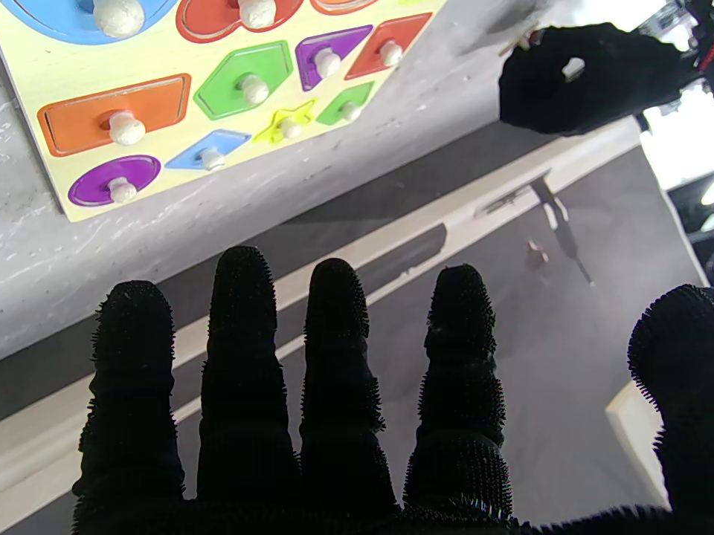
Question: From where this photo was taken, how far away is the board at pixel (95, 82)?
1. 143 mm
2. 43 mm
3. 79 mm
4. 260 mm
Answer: 1.

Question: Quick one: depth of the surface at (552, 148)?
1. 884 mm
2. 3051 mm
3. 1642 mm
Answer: 1.

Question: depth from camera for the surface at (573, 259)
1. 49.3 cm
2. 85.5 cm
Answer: 2.

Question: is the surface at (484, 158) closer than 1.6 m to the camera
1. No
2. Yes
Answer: 2.

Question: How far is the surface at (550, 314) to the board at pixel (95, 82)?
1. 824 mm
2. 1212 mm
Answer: 1.

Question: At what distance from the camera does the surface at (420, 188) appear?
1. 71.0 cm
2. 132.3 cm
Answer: 1.

